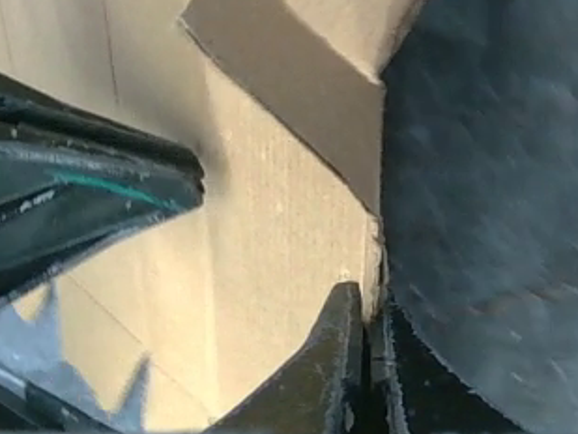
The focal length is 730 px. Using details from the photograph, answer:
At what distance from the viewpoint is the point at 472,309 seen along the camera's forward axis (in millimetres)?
203

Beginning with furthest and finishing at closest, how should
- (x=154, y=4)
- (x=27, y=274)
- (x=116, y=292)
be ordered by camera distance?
(x=116, y=292) → (x=154, y=4) → (x=27, y=274)

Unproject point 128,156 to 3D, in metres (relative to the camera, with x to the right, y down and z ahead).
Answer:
(-0.045, -0.017, 0.216)

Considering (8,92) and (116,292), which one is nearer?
(8,92)

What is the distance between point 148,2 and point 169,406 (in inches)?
6.50

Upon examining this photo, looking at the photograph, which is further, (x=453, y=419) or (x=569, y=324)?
(x=569, y=324)

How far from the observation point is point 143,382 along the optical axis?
33.5cm

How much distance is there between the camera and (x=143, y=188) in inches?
8.51

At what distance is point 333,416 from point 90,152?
14.5 centimetres

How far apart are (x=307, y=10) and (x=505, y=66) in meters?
0.060

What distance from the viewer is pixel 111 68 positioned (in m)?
0.304

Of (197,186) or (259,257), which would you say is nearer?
(197,186)

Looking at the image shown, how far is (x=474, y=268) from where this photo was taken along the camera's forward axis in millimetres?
201

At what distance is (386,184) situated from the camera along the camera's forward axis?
219mm

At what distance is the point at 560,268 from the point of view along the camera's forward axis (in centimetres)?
18.1

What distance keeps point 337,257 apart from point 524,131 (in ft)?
0.229

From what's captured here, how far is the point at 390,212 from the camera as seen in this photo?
8.64 inches

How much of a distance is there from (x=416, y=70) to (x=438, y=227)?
45 mm

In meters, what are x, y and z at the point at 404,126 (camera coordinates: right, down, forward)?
(0.034, -0.026, 0.211)

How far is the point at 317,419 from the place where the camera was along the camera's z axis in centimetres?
8.3

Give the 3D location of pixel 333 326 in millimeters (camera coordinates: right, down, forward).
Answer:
(8, 18, 120)

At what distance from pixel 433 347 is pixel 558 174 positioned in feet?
0.218

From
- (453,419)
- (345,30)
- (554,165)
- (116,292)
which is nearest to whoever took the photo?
(453,419)
